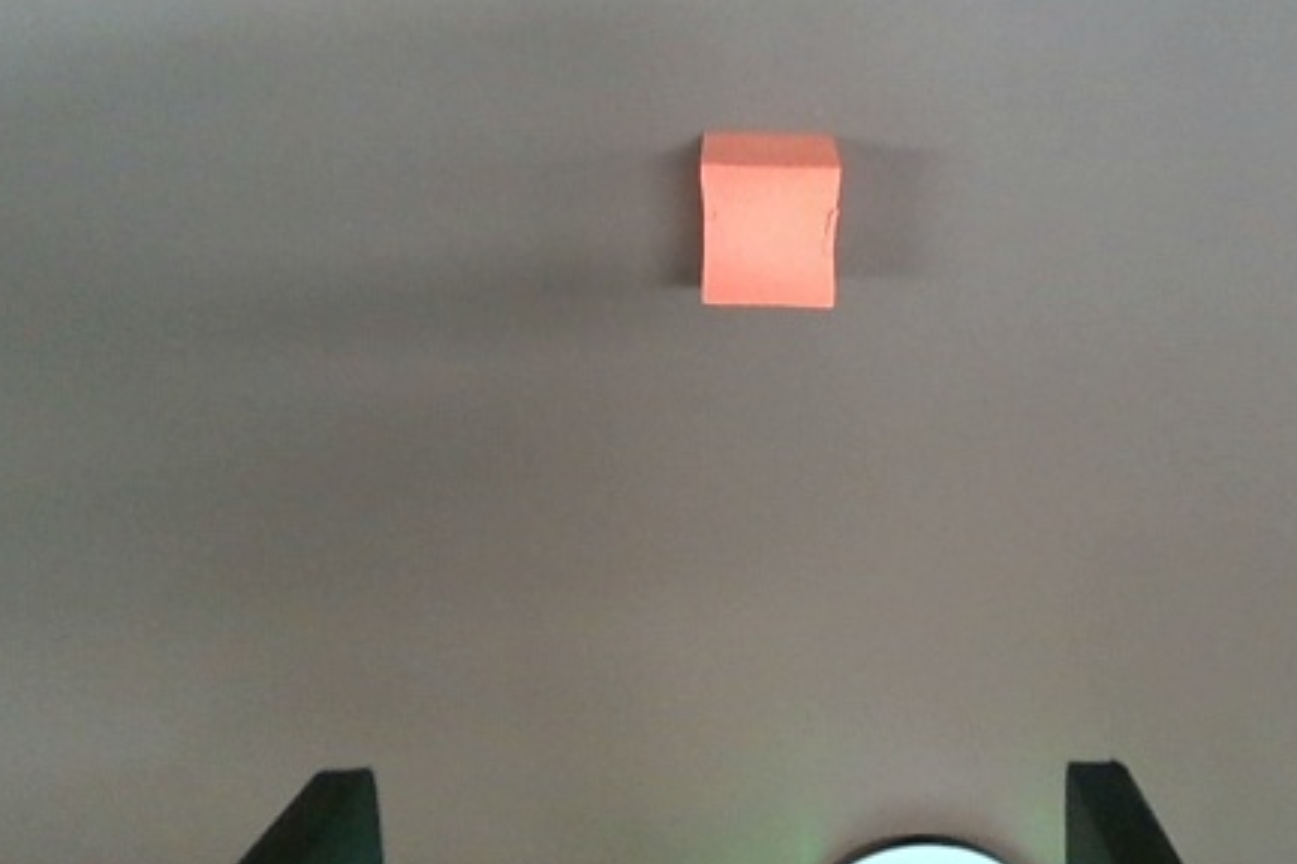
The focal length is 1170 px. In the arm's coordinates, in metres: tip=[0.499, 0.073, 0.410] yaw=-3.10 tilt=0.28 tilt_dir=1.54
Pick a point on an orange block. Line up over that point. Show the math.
Orange block: at (771, 188)
Spot straight below the gripper: (782, 174)
Offset right in the picture ≈ -0.004 m
Offset up in the picture ≈ -0.005 m
Picture right, in the arm's axes = (cos(yaw), sin(yaw)) = (cos(-3.10), sin(-3.10)) = (-0.999, -0.042)
Picture up, in the arm's axes = (-sin(yaw), cos(yaw)) = (0.042, -0.999)
Move = offset right × picture right + offset up × picture up = -0.004 × (-0.999, -0.042) + (-0.005) × (0.042, -0.999) = (0.004, 0.005) m
Goal = tip + move = (0.499, 0.073) + (0.004, 0.005) = (0.503, 0.078) m
Length of the move = √(0.004² + 0.005²) = 0.006 m
Lined up already (within 0.02 m)? 0.006 < 0.02, so yes
